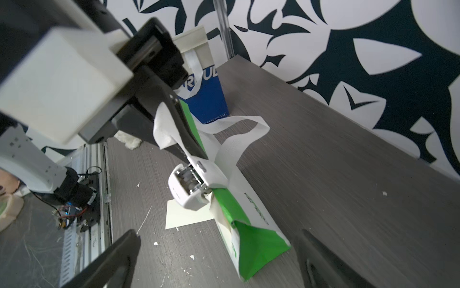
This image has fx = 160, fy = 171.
the navy bag at <206, 102> distance from fingertips:
429 millimeters.
